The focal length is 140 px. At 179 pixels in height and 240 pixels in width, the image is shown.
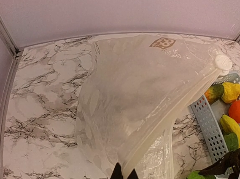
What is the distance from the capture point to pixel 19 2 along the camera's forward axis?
1.159 ft

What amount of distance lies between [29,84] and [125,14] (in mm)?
425

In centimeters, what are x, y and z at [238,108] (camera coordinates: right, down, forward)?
(35.9, 5.4, 32.5)

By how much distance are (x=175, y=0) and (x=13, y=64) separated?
69.5 centimetres

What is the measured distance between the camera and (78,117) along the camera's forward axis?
0.346 m

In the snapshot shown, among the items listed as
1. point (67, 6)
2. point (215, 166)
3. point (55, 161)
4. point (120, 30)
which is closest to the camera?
point (215, 166)

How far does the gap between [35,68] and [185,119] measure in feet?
1.680

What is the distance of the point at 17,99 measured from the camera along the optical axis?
37.3 centimetres

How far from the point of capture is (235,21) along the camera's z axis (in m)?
0.529

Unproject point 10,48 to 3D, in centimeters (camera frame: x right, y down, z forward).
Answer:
(-47.2, -18.3, 47.4)

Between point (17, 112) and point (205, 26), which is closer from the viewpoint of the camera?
point (17, 112)

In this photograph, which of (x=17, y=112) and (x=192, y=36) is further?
(x=192, y=36)

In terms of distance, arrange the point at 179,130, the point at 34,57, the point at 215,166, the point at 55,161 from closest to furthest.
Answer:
the point at 215,166, the point at 55,161, the point at 179,130, the point at 34,57

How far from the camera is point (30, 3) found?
0.374 meters

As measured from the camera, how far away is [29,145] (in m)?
0.307

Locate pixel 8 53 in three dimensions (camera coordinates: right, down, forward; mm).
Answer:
(-477, -159, 466)

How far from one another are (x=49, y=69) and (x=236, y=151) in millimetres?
554

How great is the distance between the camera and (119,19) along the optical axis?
20.10 inches

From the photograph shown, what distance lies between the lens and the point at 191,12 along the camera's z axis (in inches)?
19.69

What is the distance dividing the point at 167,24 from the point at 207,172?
563 millimetres

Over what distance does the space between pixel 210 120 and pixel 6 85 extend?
66.3 centimetres

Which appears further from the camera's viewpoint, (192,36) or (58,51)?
(192,36)

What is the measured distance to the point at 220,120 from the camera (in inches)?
13.74
